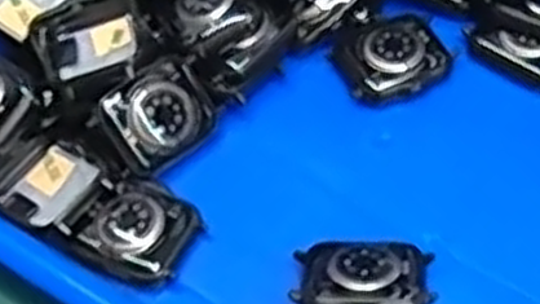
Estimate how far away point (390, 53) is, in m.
0.41
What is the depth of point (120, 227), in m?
0.35
